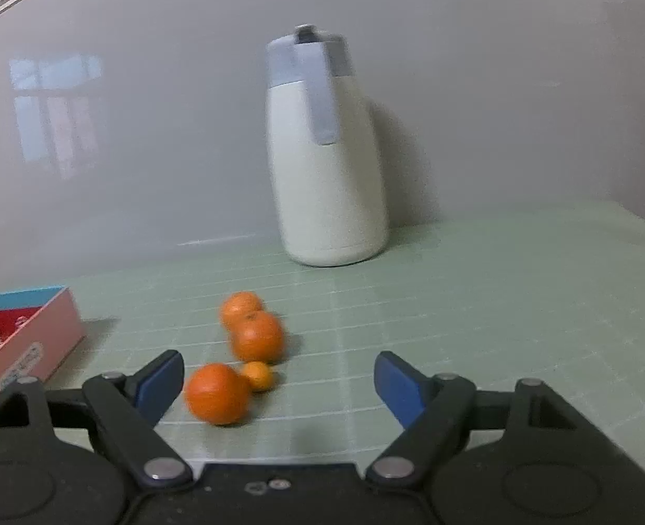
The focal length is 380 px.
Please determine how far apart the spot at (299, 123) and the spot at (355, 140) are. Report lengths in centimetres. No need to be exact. The distance from the spot at (299, 123) to the spot at (355, 140) is 6 centimeters.
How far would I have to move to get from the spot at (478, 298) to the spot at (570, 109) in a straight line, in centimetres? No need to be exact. The straight-line distance between the spot at (478, 298) and the spot at (570, 109) is 41 centimeters.
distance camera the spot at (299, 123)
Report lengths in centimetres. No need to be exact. In this image, the depth of the spot at (299, 123) is roughly 39 centimeters.
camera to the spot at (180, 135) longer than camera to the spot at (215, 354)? Yep
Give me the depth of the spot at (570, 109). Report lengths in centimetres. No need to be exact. The range from the camera to the spot at (570, 109) is 49 centimeters.
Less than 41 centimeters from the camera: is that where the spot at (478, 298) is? Yep
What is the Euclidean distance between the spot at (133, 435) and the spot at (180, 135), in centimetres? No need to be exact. Between the spot at (133, 435) and the spot at (180, 135), the distance is 52 centimeters.
